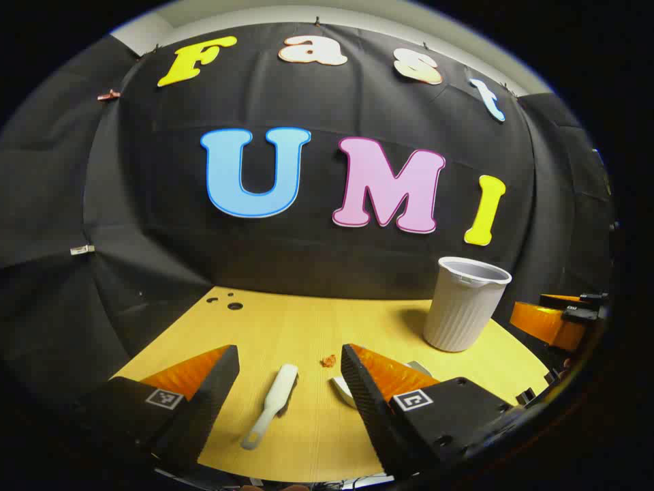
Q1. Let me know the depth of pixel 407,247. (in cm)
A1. About 69.8 cm

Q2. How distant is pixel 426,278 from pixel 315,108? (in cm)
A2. About 73.9 cm

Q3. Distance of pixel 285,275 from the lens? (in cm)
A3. About 70.2 cm

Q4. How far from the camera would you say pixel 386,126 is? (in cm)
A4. About 56.6 cm

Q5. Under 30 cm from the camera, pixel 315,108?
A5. No

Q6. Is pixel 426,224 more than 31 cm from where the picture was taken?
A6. Yes

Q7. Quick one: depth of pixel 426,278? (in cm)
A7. About 73.9 cm

